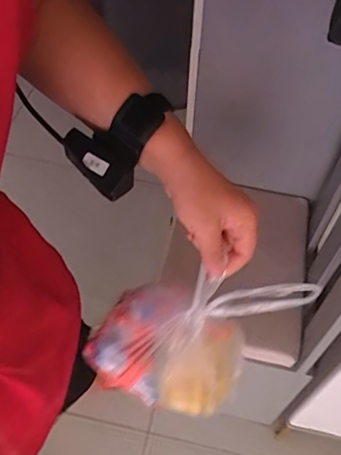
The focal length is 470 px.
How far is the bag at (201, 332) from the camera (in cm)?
59.3
